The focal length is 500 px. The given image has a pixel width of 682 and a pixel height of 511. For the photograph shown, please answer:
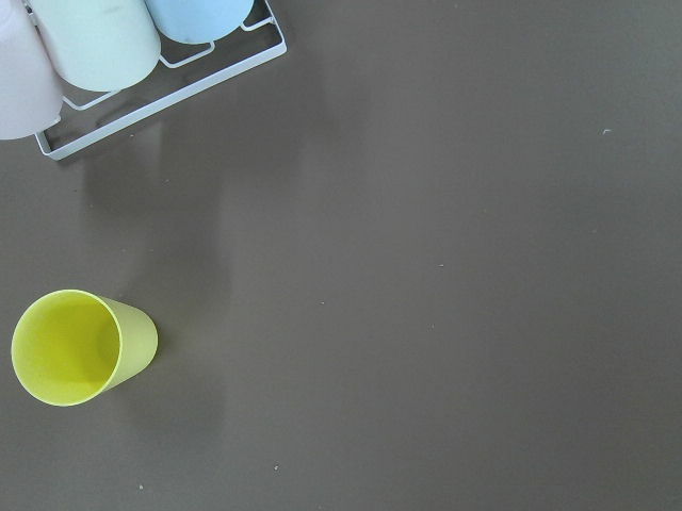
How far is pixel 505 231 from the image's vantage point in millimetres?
406

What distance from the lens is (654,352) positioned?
387 mm

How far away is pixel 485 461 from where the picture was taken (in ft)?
1.261

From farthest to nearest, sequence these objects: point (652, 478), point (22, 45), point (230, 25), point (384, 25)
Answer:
1. point (384, 25)
2. point (652, 478)
3. point (230, 25)
4. point (22, 45)

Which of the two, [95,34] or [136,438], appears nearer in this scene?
[95,34]

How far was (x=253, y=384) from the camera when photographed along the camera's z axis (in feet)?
1.318

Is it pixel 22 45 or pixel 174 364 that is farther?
pixel 174 364

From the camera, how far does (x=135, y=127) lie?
0.435m

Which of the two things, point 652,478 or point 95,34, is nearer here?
point 95,34

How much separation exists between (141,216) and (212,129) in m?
0.097

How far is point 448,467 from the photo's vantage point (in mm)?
385

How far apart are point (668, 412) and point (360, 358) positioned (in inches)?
9.49

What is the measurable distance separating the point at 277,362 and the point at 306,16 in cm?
30.2

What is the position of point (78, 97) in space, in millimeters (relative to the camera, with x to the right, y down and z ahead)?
(-234, -143, 439)

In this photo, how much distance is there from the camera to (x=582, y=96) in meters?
0.416

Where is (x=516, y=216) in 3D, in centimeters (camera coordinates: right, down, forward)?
(14.3, -3.4, 40.7)

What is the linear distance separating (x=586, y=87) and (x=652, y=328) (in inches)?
8.06

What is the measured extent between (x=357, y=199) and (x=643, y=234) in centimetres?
23.2

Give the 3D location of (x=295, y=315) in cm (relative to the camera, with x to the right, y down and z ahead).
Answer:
(-3.8, 4.7, 40.7)

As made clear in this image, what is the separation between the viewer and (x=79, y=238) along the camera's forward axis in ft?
1.395

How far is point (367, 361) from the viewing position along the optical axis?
39.9 cm

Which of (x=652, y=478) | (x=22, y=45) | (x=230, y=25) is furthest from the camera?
(x=652, y=478)

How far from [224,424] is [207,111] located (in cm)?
26.6
